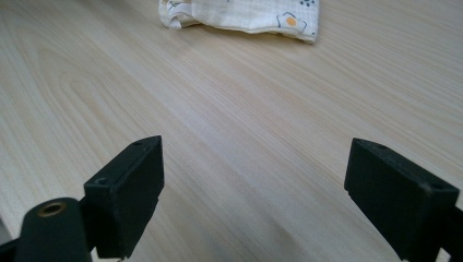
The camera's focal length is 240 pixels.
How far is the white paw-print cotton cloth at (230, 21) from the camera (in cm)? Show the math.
Physical span ≈ 14.9 cm
Endpoints: (163, 21), (317, 21)
Span in pixels = 317 − 163 = 154 px
Distance from the camera = focal length × physical span / span in pixels = 240 × 14.9 / 154 = 23.2 cm
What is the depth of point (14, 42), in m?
0.20
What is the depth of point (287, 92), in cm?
19.2
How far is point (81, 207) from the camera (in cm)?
6.4
